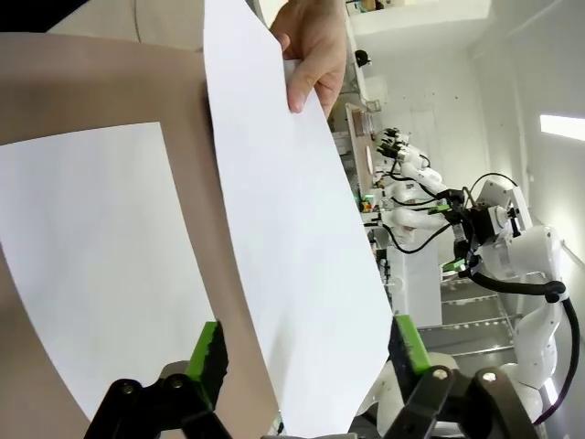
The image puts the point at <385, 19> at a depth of 2.96 m.
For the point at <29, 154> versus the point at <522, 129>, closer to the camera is the point at <29, 154>.
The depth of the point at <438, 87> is 3.88 m.
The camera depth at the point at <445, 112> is 3.97 m.
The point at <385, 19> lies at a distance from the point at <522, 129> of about 1.88 m.
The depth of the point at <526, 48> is 2.19 m.
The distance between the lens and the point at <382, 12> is 2.94 m.
